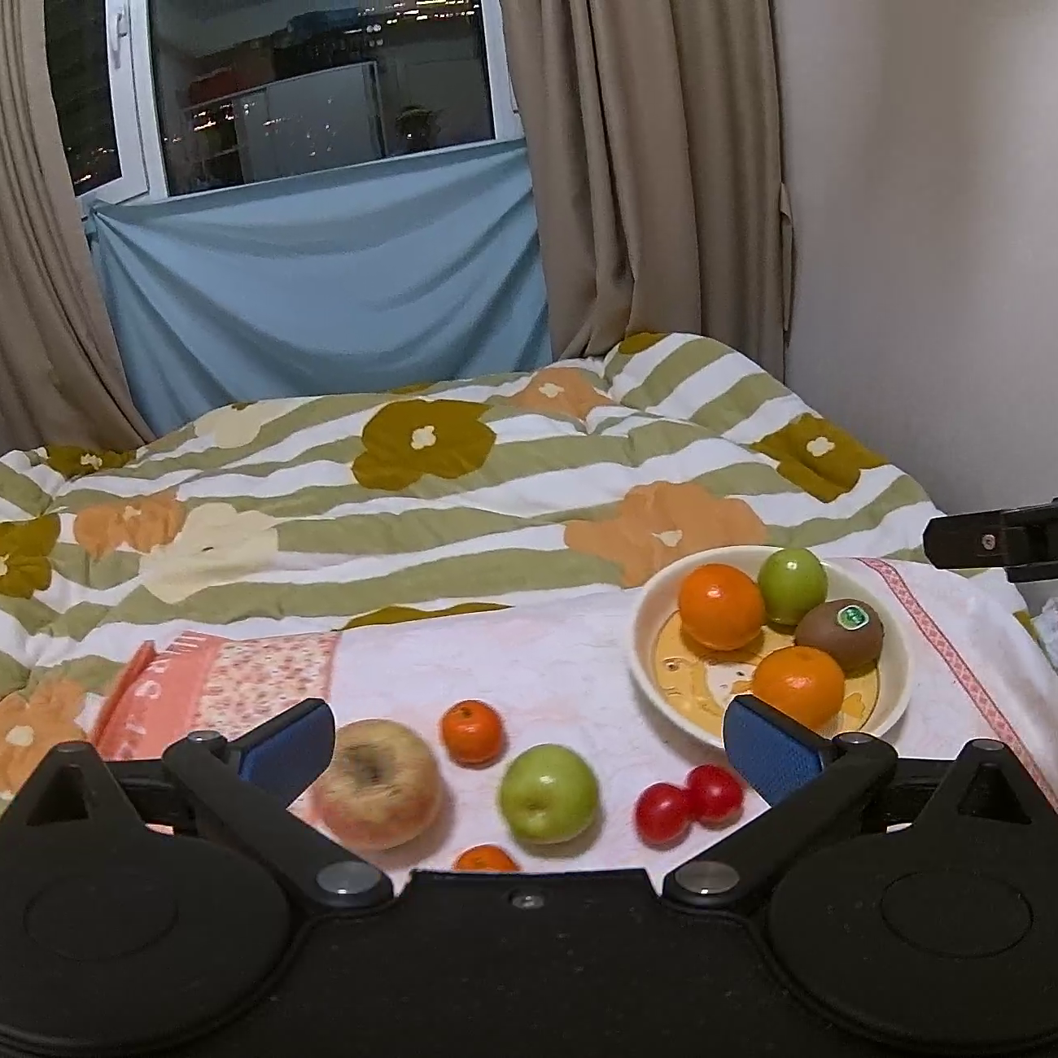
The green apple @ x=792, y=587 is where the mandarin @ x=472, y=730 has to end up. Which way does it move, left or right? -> right
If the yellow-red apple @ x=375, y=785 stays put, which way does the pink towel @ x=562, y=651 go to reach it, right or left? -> left
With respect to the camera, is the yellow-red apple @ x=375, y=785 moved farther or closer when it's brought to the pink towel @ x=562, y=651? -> farther
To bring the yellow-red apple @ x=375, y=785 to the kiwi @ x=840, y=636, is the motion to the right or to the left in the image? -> right
